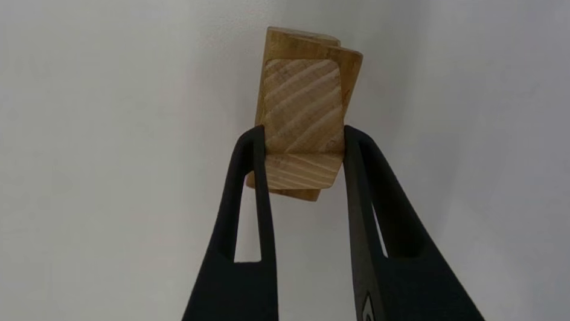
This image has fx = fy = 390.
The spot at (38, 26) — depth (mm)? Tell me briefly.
Maybe 172 millimeters.
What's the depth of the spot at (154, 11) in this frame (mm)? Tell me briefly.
Depth: 169 millimeters.
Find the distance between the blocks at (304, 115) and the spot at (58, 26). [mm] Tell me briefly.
Best guess: 127 millimeters.
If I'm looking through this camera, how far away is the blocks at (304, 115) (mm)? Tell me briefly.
Estimated at 123 millimeters.
